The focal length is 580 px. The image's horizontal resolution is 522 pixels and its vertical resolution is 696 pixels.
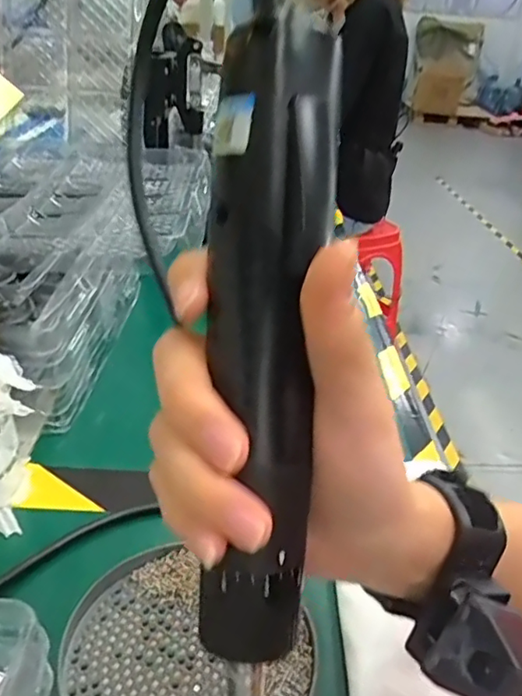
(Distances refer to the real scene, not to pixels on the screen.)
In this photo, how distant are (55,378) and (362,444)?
0.303m

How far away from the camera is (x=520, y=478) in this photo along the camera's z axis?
5.057ft

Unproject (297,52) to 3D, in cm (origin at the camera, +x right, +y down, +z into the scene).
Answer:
(1.1, -9.2, 18.3)

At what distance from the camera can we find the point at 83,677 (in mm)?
256

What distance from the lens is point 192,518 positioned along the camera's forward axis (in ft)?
0.561

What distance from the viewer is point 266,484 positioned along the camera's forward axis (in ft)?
0.574

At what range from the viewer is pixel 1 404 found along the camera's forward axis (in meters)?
0.323

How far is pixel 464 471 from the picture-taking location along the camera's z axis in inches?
61.21

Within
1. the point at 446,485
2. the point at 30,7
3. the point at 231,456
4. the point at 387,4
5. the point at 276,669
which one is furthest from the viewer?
the point at 387,4

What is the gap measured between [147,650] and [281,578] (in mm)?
130

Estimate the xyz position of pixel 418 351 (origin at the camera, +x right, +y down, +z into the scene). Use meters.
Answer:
(0.608, 0.015, 2.223)

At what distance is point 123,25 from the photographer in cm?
65.2

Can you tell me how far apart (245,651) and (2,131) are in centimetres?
67.0

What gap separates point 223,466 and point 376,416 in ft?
0.159

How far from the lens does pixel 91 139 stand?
0.675 meters

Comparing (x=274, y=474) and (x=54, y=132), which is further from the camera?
(x=54, y=132)

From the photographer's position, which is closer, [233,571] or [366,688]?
[233,571]

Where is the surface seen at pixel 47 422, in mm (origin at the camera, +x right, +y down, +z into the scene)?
(-159, 55, 433)

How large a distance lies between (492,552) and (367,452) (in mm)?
101

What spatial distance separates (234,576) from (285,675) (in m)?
0.118

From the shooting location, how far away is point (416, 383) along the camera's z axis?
75.51 inches

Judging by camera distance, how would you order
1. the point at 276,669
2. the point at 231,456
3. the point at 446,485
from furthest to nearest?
the point at 276,669 → the point at 446,485 → the point at 231,456

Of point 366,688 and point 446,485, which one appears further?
point 366,688
